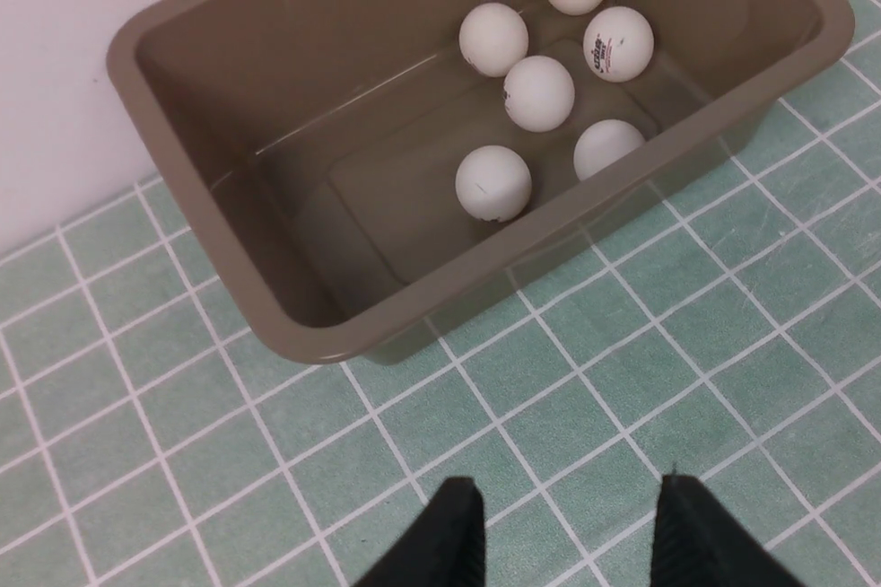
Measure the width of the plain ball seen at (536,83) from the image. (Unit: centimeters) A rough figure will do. 4 centimeters
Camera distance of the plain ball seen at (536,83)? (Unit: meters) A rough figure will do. 0.44 meters
